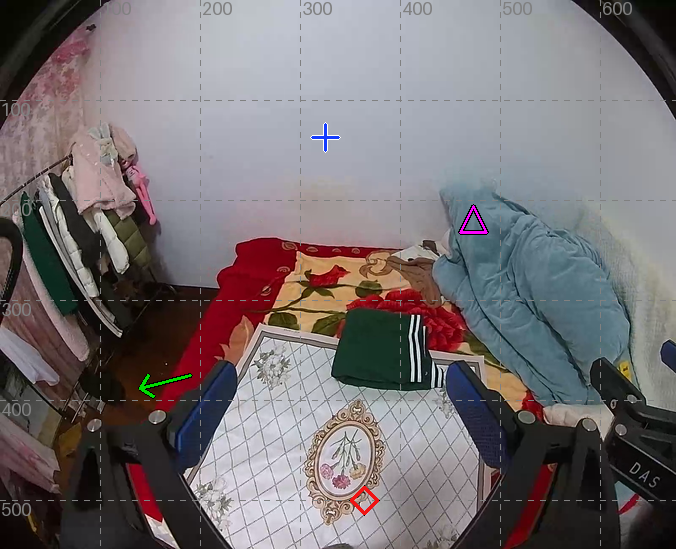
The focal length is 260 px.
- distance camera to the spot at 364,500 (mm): 463
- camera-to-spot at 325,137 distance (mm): 1014
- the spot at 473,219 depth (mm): 949
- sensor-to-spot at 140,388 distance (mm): 1056
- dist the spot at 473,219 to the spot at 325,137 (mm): 730
